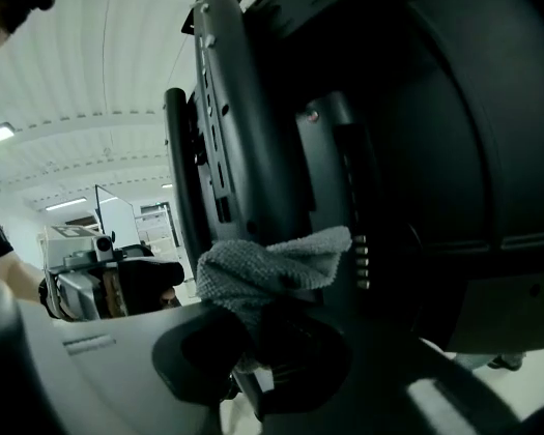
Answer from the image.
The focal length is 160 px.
Find the real distance, not the image one, between pixel (169, 96) and pixel (222, 283). Best guess: 37.1 cm.
Report the depth value at pixel (191, 121). Approximately 25.2 cm.
Estimate the camera's range to pixel (169, 96). 23.1 cm from the camera.
Straight-line distance, pixel (124, 136) to pixel (146, 181)? My estimate is 255.1 cm.
